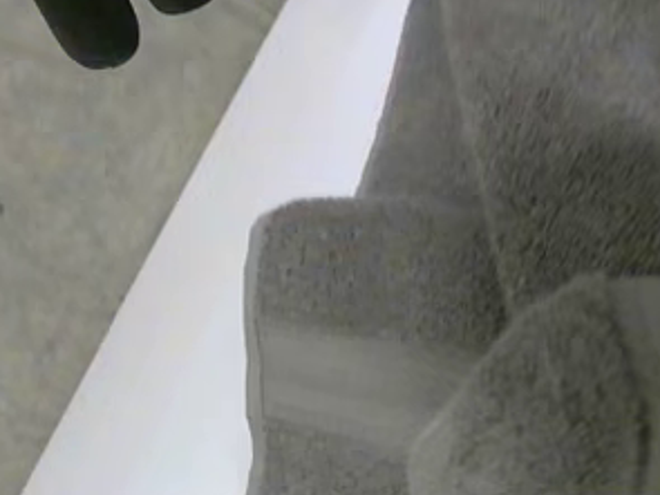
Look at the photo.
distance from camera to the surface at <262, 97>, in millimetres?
The camera is 591 millimetres from the surface at <262, 97>.
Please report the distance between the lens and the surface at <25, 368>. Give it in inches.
Depth: 23.8 inches.
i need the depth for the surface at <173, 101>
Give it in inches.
Approximately 24.5 inches.
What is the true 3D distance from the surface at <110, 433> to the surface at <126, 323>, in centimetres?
8.8 centimetres
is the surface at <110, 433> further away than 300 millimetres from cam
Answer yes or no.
yes
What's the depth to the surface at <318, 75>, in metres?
Depth: 0.530 metres.
